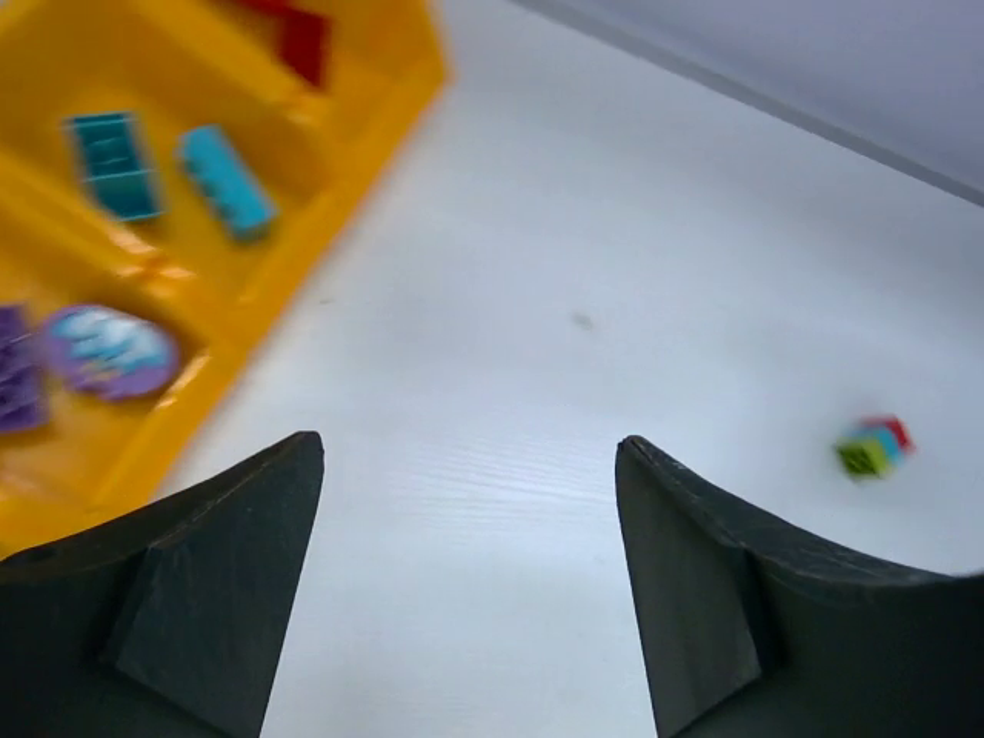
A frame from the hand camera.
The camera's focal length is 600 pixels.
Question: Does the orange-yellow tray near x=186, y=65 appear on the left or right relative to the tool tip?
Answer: Left, judging by the image.

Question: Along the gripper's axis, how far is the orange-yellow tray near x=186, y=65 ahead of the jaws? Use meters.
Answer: About 0.250 m, forward only.

